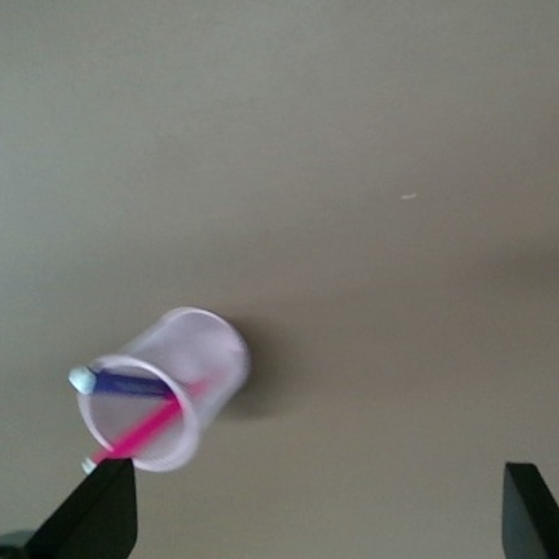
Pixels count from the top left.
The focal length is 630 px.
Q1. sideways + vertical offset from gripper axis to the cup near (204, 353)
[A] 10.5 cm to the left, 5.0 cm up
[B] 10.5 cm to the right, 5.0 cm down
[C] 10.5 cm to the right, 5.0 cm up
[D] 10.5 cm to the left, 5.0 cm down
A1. [D] 10.5 cm to the left, 5.0 cm down

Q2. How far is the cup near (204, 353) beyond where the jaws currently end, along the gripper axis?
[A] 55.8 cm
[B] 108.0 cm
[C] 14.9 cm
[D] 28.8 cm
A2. [D] 28.8 cm

